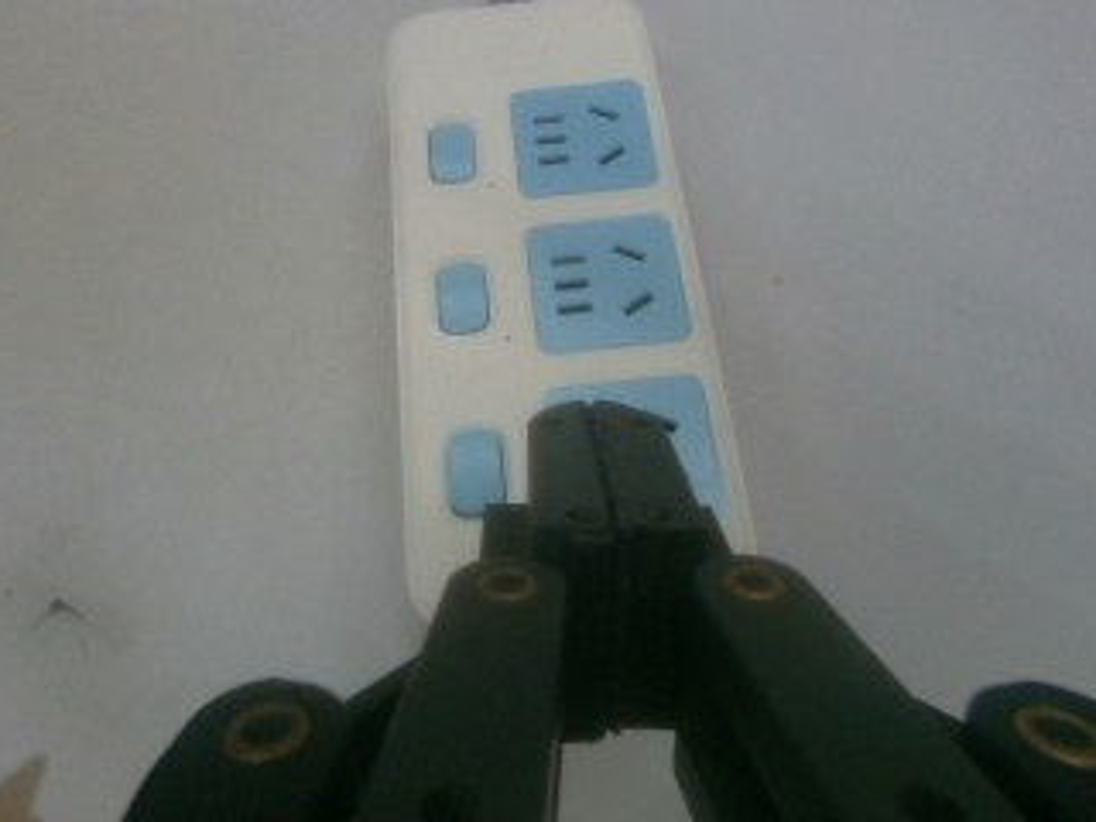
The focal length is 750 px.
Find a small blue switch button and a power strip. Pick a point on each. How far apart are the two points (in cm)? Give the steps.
Small blue switch button: pixel (460, 282), depth ≈ 17.1 cm
Power strip: pixel (553, 299), depth ≈ 16.8 cm
Gap across the image ≈ 2.1 cm
Depth gap = 17.1 - 16.8 = 0.3 cm
Total distance = √(gap across the image² + depth gap²) = √(2.1² + 0.3²) = 2.1 cm
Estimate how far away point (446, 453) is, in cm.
15.6
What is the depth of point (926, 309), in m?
0.197
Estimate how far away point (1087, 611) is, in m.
0.170
